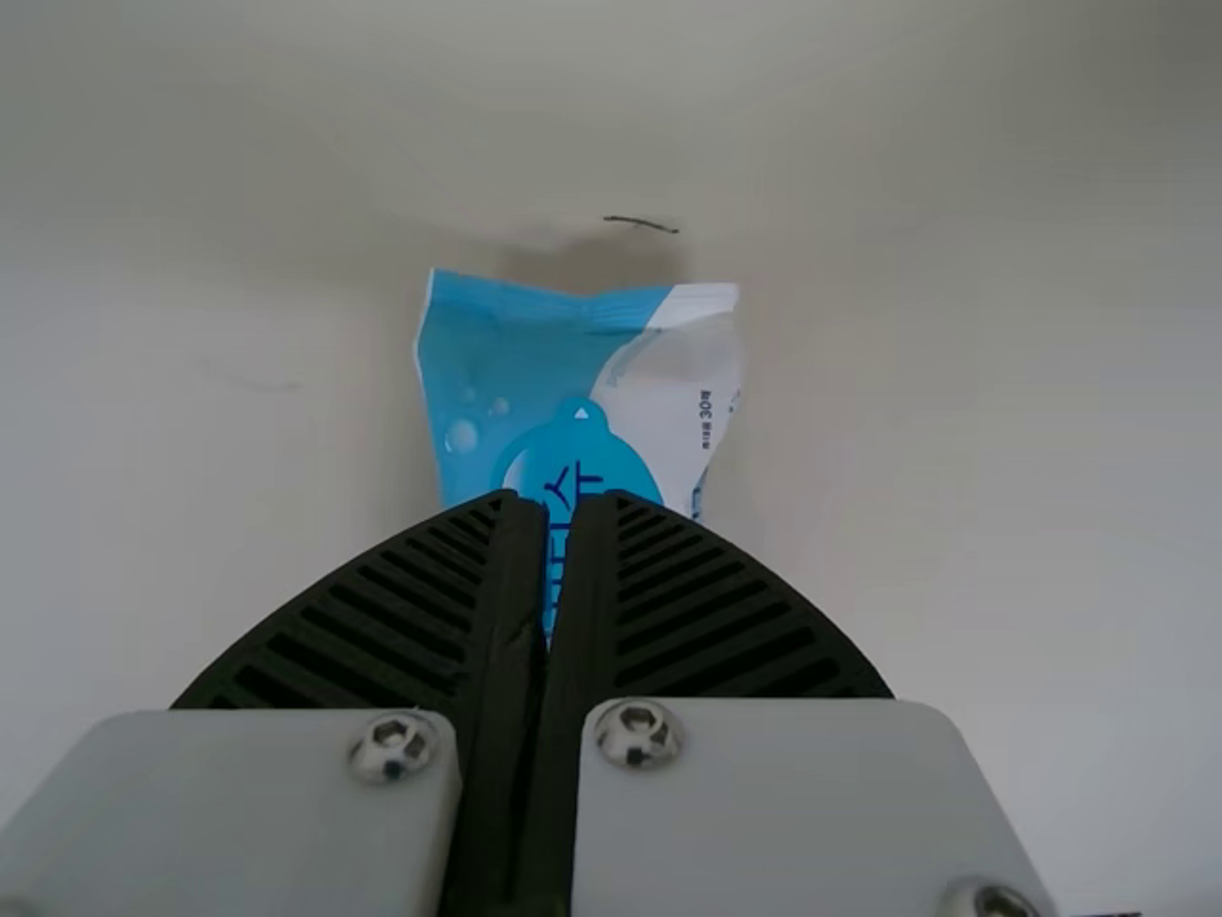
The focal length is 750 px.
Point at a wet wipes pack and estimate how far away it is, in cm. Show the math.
Location: (562, 400)
Endpoints: (435, 451), (708, 462)
Size in the image = √((708 − 435)² + (462 − 451)²) = 273 px
Real size ≈ 6.4 cm
Depth = focal length × real size ÷ size in the image = 750 × 6.4 ÷ 273 = 17.6 cm
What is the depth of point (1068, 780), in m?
0.257
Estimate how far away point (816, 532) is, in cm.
23.9
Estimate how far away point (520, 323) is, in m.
0.186
